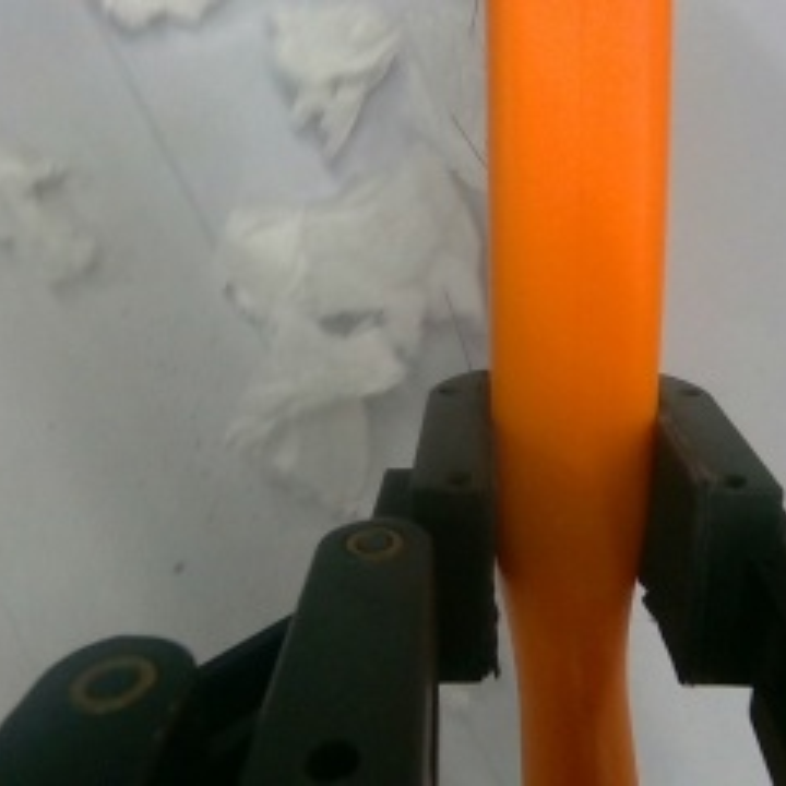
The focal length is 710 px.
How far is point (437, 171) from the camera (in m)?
0.19
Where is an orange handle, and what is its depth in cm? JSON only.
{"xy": [574, 50], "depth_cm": 8.0}
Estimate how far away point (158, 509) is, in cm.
18.3
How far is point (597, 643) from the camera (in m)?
0.10
